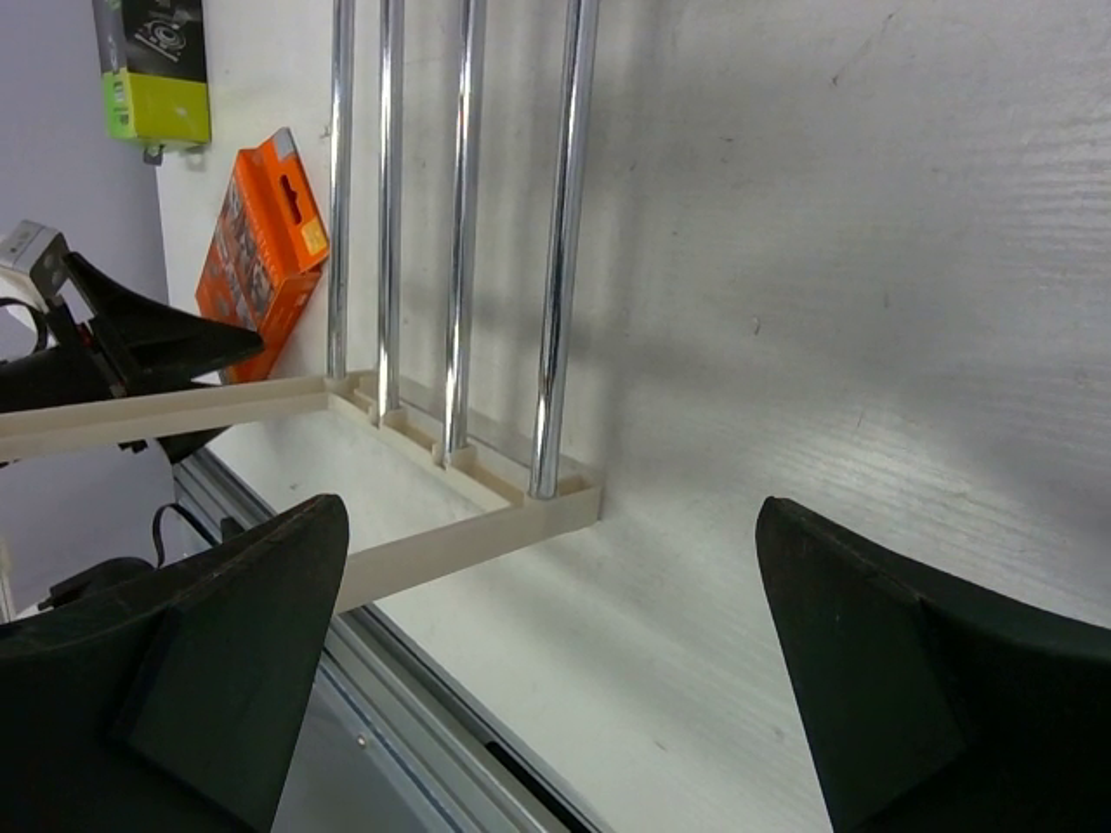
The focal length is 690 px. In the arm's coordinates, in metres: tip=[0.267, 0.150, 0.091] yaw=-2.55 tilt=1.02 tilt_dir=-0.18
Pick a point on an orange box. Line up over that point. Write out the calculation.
Orange box: pixel (261, 242)
Going straight down, the gripper lands at: (765, 433)
Error right in the picture ≈ -0.340 m
Error up in the picture ≈ 0.059 m
Picture right, in the arm's axes = (cos(yaw), sin(yaw)) = (cos(-2.55), sin(-2.55)) = (-0.830, -0.558)
Picture up, in the arm's axes = (-sin(yaw), cos(yaw)) = (0.558, -0.830)
Move = error right × picture right + error up × picture up = -0.340 × (-0.830, -0.558) + 0.059 × (0.558, -0.830) = (0.315, 0.141) m
Target = tip + move = (0.267, 0.150) + (0.315, 0.141) = (0.582, 0.291) m
Distance to move = √(0.315² + 0.141²) = 0.345 m
Already lined up (within 0.02 m)? 0.345 ≥ 0.02, so no
